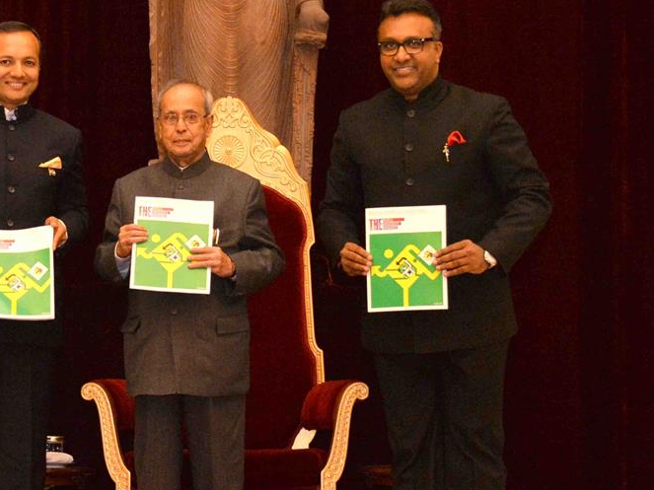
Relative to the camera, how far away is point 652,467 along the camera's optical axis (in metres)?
6.02

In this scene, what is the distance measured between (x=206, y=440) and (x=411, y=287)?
2.40 feet

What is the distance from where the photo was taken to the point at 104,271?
440cm

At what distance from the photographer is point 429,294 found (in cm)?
436

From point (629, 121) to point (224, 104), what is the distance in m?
1.62

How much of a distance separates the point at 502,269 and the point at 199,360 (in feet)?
3.02

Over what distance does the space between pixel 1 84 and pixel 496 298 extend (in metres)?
1.60

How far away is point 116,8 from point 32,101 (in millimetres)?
591

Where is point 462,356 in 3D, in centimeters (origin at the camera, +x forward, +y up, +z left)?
(442, -32, -39)

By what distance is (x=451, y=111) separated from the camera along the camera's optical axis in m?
4.54

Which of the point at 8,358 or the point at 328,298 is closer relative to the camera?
the point at 8,358

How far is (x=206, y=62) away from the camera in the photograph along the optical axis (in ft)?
20.1

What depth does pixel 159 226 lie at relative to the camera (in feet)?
14.1

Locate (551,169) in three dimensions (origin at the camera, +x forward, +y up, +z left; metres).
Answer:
(6.22, 0.31, -0.91)

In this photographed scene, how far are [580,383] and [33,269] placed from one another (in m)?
2.61

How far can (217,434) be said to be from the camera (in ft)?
14.3

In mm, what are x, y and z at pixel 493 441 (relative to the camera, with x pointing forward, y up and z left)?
(4456, -565, -479)

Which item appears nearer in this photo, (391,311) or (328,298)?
(391,311)

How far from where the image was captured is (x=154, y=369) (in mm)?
4327

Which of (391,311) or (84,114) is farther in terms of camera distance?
(84,114)

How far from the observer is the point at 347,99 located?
6.55 metres
